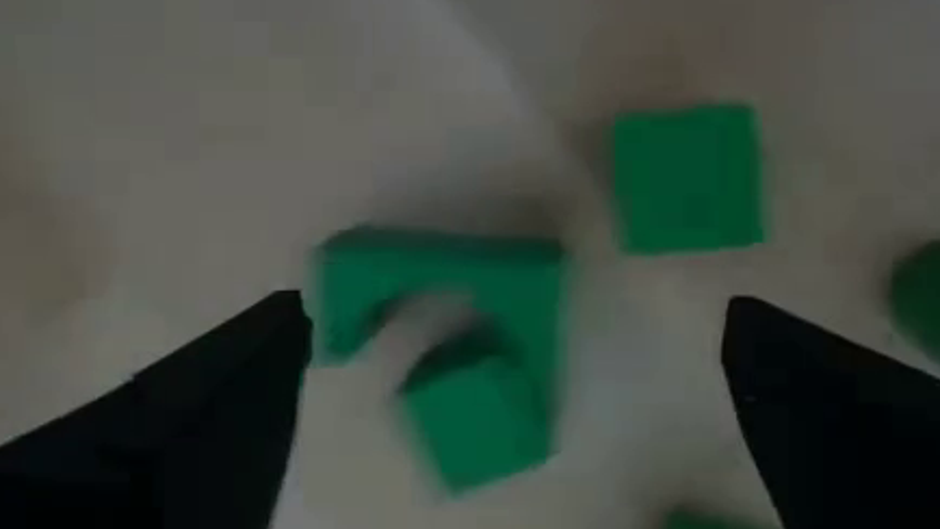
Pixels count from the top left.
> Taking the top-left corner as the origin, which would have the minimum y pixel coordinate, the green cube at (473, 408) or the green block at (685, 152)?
the green block
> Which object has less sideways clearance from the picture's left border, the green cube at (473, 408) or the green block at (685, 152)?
the green cube
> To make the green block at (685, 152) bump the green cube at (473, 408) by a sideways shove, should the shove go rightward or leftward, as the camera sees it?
leftward
